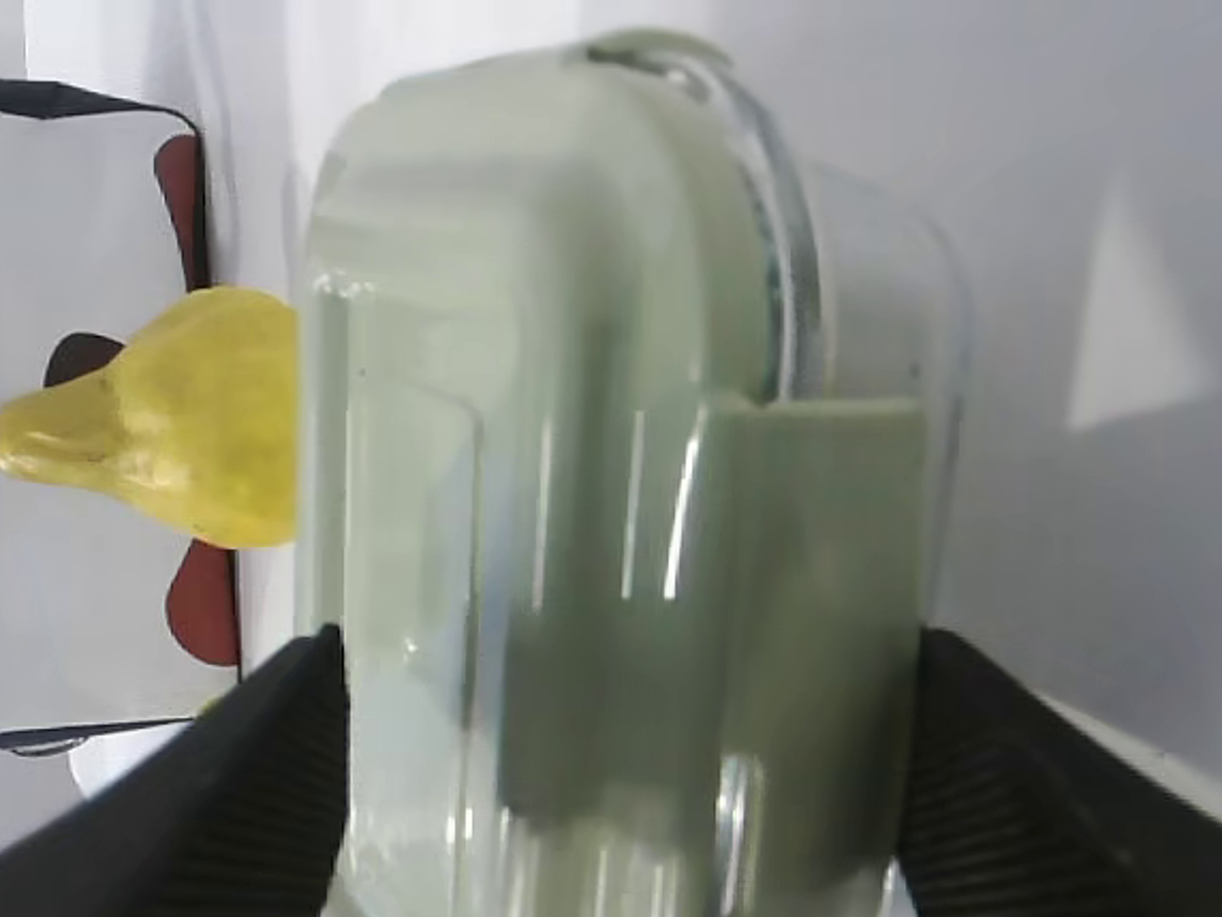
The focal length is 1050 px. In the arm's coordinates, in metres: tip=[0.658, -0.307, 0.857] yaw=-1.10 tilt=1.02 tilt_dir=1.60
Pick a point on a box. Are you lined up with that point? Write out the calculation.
Box: at (618, 537)
Spot straight below the gripper: (612, 693)
Error right in the image ~ 0.017 m
Error up in the image ~ 0.020 m
Image right, in the arm's axes = (cos(yaw), sin(yaw)) = (cos(-1.10), sin(-1.10)) = (0.454, -0.891)
Image up, in the arm's axes = (-sin(yaw), cos(yaw)) = (0.891, 0.454)
Move = error right * image right + error up * image up = 0.017 * (0.454, -0.891) + 0.020 * (0.891, 0.454) = (0.026, -0.006) m
New position = tip + move = (0.658, -0.307) + (0.026, -0.006) = (0.684, -0.313) m
Distance to move = sqrt(0.026**2 + (-0.006)**2) = 0.027 m
Lined up (within 0.02 m)? 0.027 >= 0.02, so no
